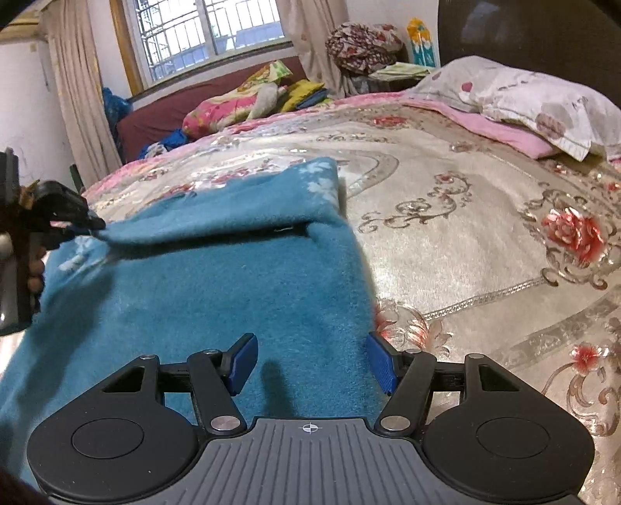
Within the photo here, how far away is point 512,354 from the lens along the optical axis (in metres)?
0.15

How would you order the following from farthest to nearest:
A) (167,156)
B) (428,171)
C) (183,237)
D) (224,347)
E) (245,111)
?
1. (245,111)
2. (167,156)
3. (428,171)
4. (183,237)
5. (224,347)

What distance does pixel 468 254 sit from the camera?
220 millimetres

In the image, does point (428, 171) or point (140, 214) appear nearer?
point (428, 171)

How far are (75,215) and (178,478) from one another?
0.33 m

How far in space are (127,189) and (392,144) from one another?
0.70m

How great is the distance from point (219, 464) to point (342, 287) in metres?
0.16

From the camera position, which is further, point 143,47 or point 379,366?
point 143,47

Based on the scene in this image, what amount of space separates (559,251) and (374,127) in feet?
1.86

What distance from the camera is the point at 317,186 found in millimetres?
298

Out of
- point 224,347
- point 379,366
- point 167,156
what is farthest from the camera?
point 167,156

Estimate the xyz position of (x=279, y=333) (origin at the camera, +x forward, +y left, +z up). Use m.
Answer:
(0.181, 0.020, -0.041)

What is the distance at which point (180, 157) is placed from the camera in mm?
831

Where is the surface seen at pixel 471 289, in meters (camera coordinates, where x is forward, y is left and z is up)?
(0.194, -0.120, -0.015)

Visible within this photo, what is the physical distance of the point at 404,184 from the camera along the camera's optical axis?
1.120 ft

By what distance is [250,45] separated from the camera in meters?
1.81

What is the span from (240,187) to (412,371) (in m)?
0.38

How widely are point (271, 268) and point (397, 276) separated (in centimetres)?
9.9

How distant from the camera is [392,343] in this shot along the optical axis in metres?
0.17

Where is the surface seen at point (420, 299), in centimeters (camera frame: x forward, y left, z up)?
(19.8, -7.9, -2.2)

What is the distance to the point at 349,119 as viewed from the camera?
73.7 cm

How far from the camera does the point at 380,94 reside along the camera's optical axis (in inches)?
42.14

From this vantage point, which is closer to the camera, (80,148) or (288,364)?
(288,364)
